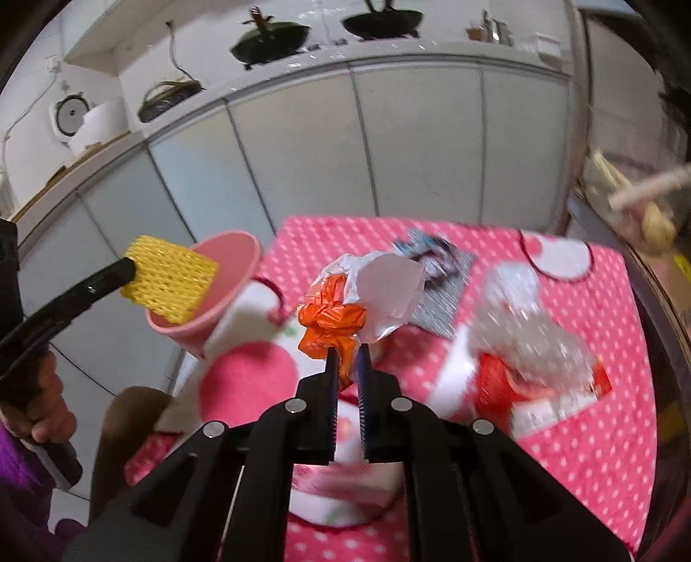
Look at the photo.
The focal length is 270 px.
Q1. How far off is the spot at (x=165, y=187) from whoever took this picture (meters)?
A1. 0.817

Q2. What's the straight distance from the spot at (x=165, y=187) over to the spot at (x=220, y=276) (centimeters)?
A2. 67.1

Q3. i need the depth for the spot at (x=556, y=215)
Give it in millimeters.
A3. 843

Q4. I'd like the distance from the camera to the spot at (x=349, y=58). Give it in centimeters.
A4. 54.0

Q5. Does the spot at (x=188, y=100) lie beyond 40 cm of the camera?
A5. yes

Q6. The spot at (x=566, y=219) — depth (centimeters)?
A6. 37.1

